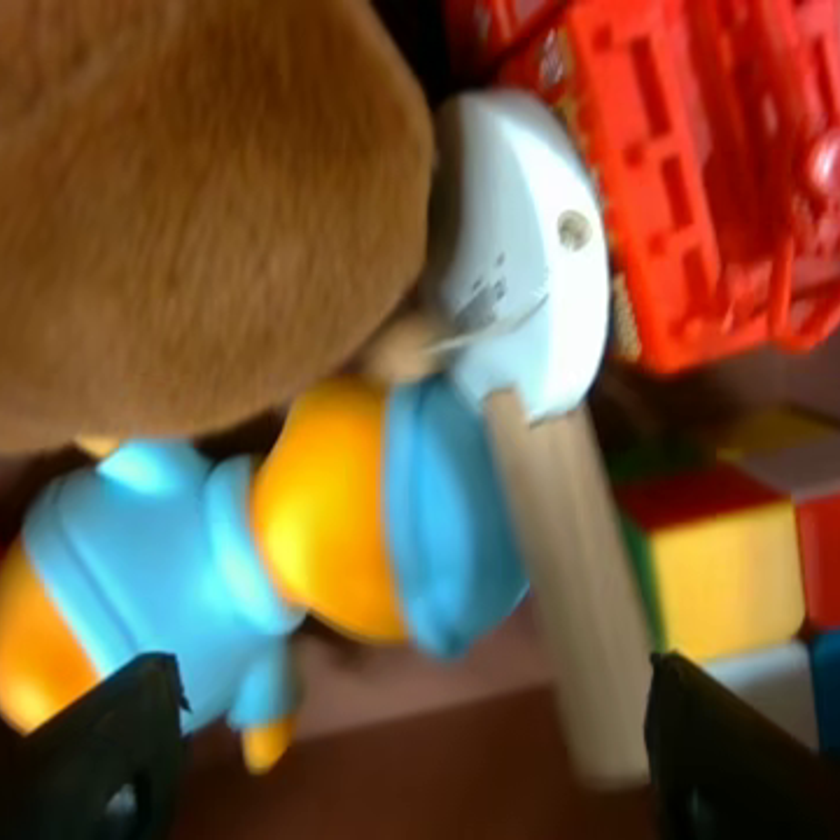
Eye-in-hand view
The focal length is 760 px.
For a straight-on approach to the coloured cube seen at [715, 523], shift the end effector 48 millimetres right and 5 millimetres up.
Projected onto the approach axis, the distance from the fingertips to the blue-and-orange toy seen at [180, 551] comes to 34 millimetres.
The approach-axis offset between the TCP and the coloured cube seen at [715, 523] is 29 millimetres.
For the fingers to line up with the brown plush, the hand should shift 31 millimetres left.
Centering the tool tip on the blue-and-orange toy calls for a sideways translation of 39 millimetres left.
Seen from the camera, the brown plush lies at a depth of 72 millimetres.
